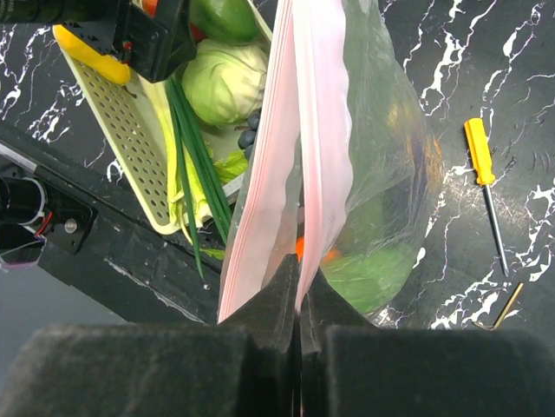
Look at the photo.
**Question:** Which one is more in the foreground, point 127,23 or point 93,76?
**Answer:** Point 127,23

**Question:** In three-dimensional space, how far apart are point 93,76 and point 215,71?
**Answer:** 17.7cm

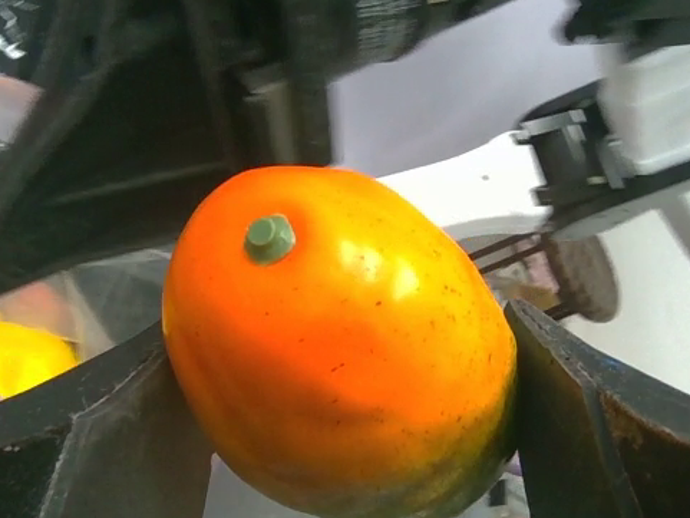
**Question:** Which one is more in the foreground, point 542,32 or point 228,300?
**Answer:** Point 228,300

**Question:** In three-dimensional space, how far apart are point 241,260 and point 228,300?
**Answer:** 0.6cm

